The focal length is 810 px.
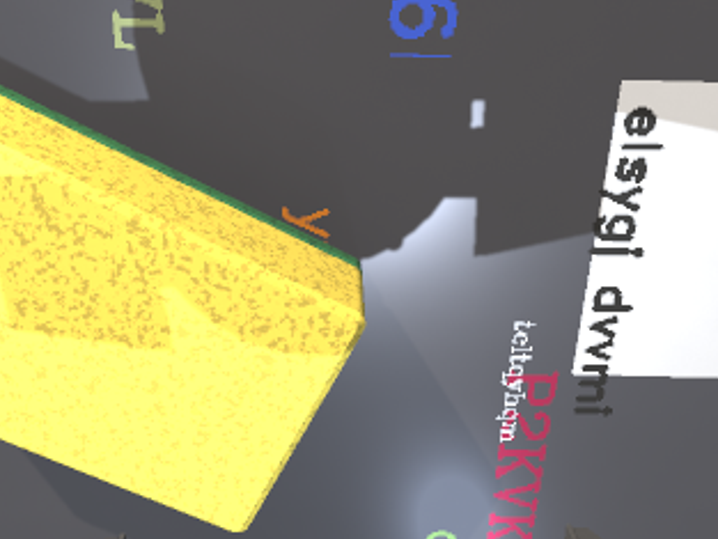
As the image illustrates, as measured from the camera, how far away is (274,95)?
202 millimetres

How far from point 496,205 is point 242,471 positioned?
0.094 m

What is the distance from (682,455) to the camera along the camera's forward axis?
24.3 cm

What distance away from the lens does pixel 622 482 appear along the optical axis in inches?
9.70

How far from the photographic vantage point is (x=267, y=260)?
0.184 meters

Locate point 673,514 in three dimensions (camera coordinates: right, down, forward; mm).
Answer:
(98, 77, 251)

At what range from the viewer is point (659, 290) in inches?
8.79

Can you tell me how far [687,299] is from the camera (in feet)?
0.736

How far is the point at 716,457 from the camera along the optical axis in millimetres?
244

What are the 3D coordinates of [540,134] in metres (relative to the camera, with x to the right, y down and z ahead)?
(0.045, -0.034, 0.207)

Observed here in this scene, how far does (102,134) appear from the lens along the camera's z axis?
204mm

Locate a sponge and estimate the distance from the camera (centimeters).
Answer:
(90, 303), 18.0 centimeters

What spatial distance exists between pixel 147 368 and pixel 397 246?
73 millimetres
